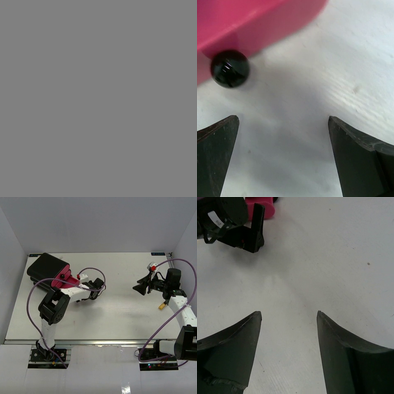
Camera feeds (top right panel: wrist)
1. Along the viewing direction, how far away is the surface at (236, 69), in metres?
Approximately 0.127m
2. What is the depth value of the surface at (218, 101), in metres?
Approximately 0.166m
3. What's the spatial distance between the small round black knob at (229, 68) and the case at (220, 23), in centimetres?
Approximately 6.9cm
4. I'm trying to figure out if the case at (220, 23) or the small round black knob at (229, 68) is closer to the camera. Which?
The small round black knob
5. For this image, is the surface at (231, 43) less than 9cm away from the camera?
No
